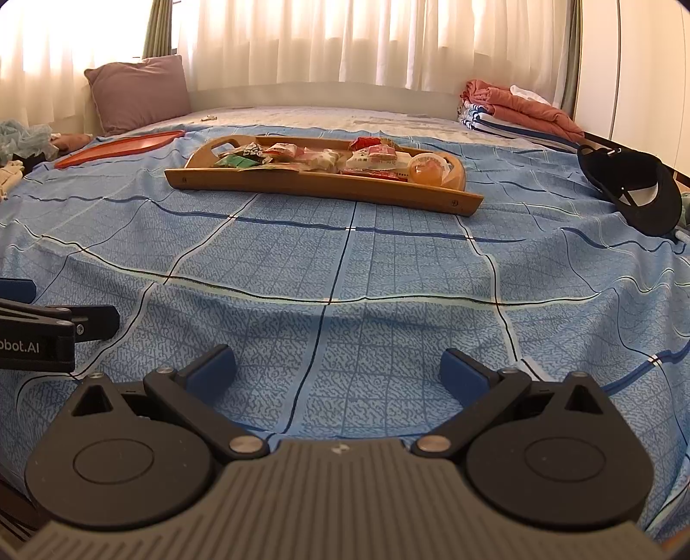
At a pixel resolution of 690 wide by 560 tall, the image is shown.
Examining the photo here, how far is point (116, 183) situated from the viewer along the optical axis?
38.1 centimetres

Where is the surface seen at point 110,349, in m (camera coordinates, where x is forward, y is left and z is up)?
(0.138, 0.126, -0.040)

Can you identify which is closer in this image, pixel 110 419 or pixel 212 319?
pixel 110 419

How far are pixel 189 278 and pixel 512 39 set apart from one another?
191.3 centimetres

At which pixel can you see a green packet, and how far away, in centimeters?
[235, 161], 37.4 centimeters

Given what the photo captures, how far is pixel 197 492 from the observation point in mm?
40

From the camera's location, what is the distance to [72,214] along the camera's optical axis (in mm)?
283

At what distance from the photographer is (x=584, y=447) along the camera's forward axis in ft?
0.145

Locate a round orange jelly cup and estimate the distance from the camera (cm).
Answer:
(425,168), 34.9 cm

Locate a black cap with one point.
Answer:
(634,189)

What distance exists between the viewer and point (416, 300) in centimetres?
18.1

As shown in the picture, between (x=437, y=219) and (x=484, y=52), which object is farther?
(x=484, y=52)

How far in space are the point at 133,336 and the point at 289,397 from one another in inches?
3.78

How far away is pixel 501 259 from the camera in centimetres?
21.7

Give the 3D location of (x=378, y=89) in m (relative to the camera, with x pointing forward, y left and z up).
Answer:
(1.468, -0.188, 0.967)

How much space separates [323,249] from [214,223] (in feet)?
0.351

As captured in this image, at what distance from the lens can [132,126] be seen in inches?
45.43

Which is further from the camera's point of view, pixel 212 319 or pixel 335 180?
pixel 335 180

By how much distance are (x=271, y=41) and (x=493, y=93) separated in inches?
45.62

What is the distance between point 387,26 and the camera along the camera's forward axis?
4.110 ft
